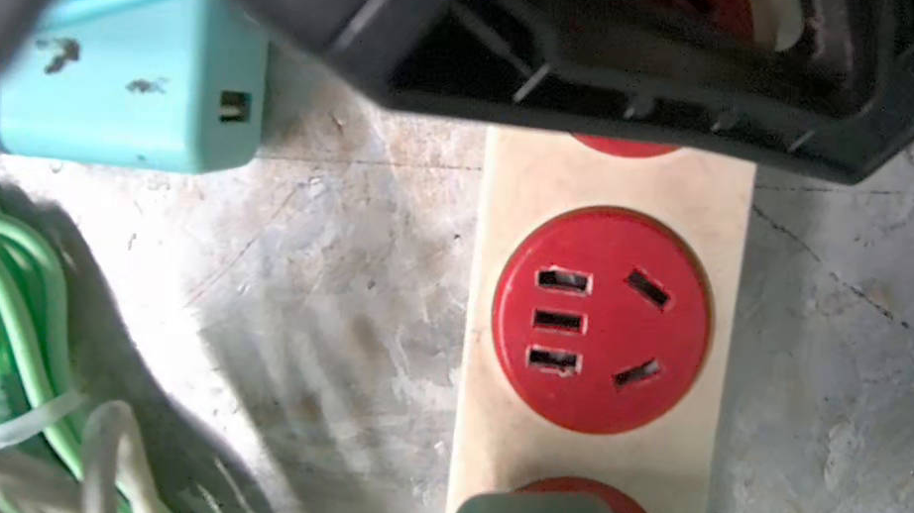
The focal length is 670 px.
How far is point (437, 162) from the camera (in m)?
0.138
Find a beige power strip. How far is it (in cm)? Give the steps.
Pixel: (549, 176)
Opposite edges: (467, 323), (727, 353)
Size in pixels = √((727 - 467)² + (353 - 323)²) = 262 px
True size ≈ 4.4 cm
Depth = focal length × true size / size in pixels = 670 × 4.4 / 262 = 11.3 cm
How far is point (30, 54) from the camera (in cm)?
10.3
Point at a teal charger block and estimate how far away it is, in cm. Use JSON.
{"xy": [140, 85], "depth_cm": 10.2}
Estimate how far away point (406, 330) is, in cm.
14.1
